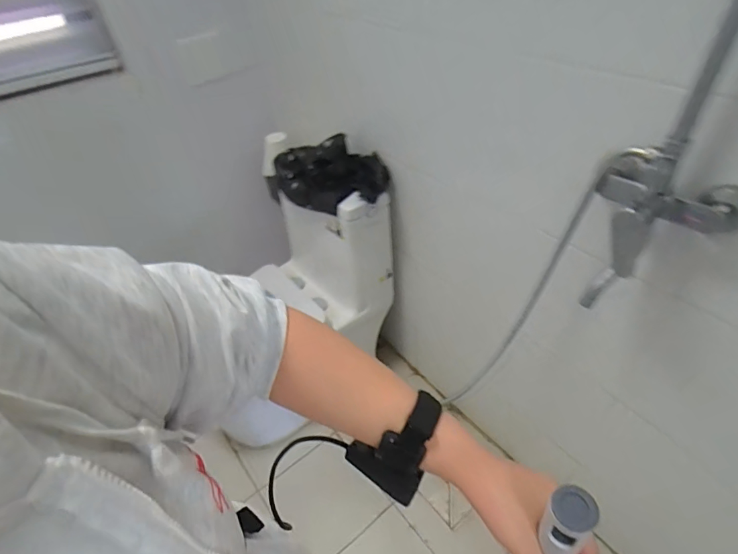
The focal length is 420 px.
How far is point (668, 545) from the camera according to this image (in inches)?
40.71

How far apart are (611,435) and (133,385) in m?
1.13

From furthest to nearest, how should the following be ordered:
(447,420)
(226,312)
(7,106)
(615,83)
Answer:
(7,106)
(615,83)
(447,420)
(226,312)

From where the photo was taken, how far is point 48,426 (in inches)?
6.73

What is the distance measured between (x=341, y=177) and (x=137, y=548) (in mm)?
1013

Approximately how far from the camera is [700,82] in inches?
18.80

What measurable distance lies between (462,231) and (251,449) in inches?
38.68

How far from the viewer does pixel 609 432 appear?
40.42 inches

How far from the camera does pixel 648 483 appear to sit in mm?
1044

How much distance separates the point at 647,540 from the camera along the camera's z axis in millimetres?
1061

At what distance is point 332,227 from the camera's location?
3.599 feet

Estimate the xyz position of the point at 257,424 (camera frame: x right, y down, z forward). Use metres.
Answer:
(-0.373, 0.492, 1.401)

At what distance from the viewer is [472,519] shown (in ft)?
3.84

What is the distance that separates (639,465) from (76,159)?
1955mm

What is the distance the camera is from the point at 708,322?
864mm

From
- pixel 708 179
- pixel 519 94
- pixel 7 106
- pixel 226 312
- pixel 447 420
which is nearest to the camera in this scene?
pixel 226 312

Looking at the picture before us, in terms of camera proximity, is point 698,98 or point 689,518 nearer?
point 698,98

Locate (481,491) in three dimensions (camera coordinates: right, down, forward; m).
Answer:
(0.085, 0.161, 0.317)

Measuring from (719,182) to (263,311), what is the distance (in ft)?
1.95

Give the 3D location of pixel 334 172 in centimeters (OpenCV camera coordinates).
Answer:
(-9.1, -27.8, 112.4)

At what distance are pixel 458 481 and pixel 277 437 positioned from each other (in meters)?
1.22

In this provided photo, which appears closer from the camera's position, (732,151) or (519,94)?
(732,151)

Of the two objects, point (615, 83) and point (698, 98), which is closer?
point (698, 98)
